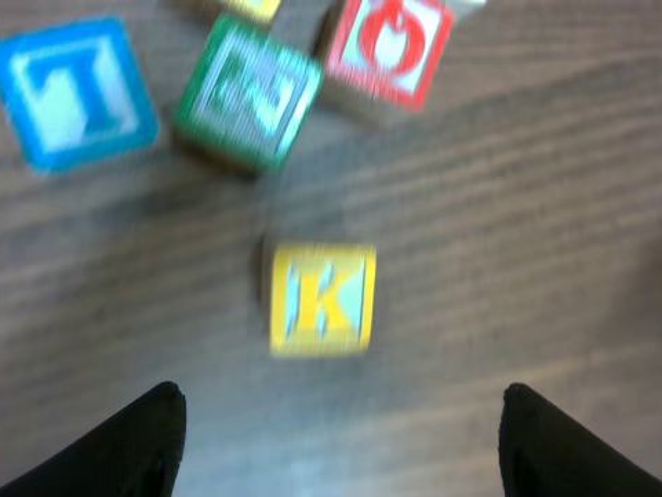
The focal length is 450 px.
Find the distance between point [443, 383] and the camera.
176 mm

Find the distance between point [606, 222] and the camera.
182 mm

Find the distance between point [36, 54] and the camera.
102 mm

